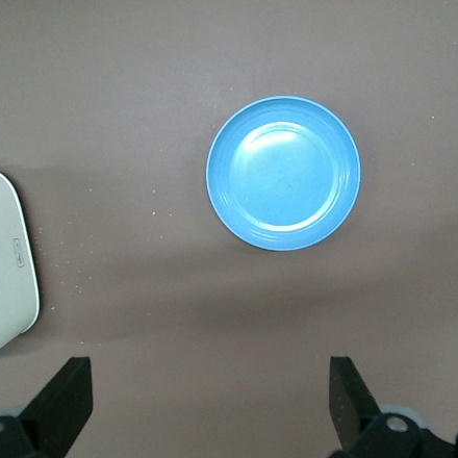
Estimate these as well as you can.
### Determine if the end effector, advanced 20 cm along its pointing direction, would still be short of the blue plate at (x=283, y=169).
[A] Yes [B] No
A

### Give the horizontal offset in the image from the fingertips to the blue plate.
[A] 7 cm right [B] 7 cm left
A

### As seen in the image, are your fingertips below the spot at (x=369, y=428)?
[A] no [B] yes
A

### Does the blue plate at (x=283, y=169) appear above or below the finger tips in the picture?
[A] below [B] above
B

